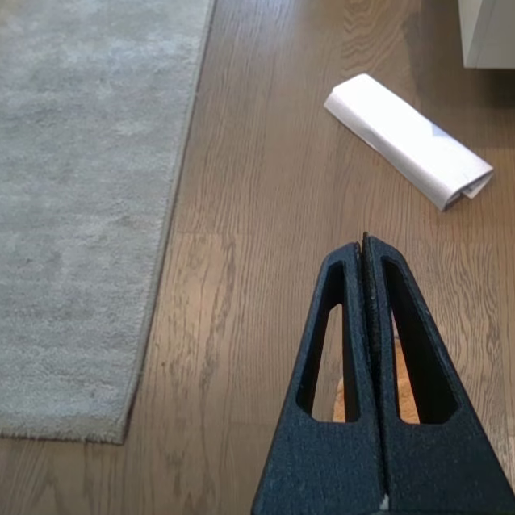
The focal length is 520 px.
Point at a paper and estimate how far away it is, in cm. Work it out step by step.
Position in the image: (445, 169)
Edges: (333, 89), (475, 194)
Apparent size = √((475 − 333)² + (194 − 89)²) = 177 px
Actual size ≈ 31.1 cm
Distance from the camera = focal length × actual size ÷ apparent size = 520 × 31.1 ÷ 177 = 91.4 cm
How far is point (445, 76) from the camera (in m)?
0.972
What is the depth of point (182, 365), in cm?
75.6
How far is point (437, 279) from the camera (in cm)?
79.5
